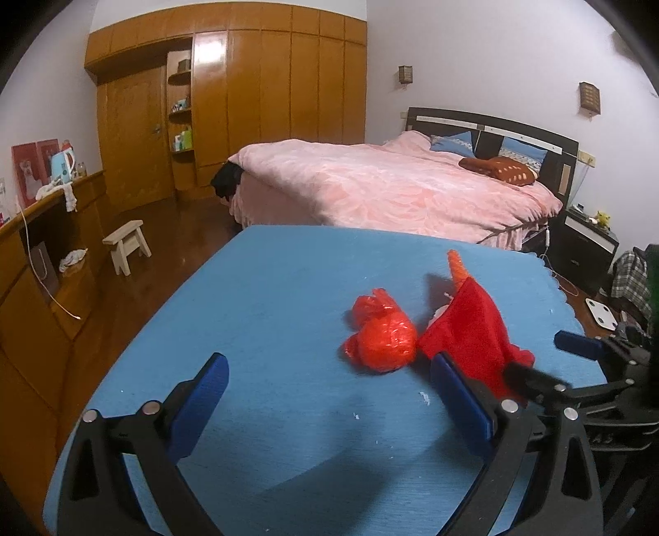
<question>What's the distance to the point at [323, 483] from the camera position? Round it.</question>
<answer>13cm</answer>
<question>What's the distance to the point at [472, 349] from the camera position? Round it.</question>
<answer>17cm</answer>
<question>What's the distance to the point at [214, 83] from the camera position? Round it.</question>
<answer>189cm</answer>
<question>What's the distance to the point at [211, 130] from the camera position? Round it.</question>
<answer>219cm</answer>
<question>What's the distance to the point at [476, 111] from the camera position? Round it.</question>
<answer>171cm</answer>
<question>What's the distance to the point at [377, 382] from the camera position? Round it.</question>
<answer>20cm</answer>
